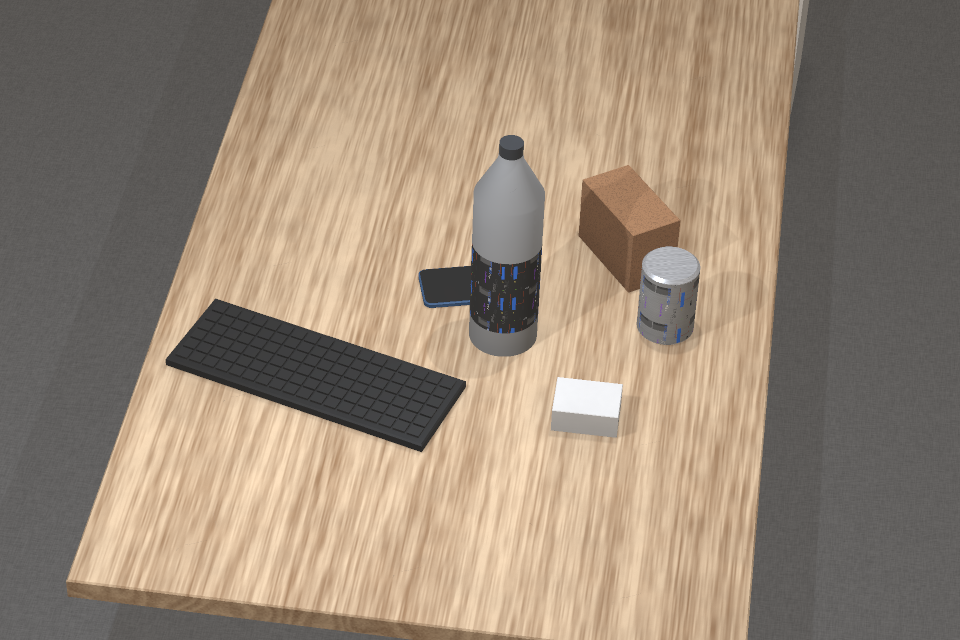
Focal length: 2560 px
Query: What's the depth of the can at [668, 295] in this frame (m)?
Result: 3.24 m
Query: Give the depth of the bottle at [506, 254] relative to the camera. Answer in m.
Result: 3.16 m
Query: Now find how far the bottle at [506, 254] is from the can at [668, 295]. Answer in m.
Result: 0.23 m
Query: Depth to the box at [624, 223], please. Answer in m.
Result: 3.32 m
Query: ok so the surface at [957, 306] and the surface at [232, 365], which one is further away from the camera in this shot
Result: the surface at [957, 306]
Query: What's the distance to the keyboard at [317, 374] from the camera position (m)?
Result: 3.21 m
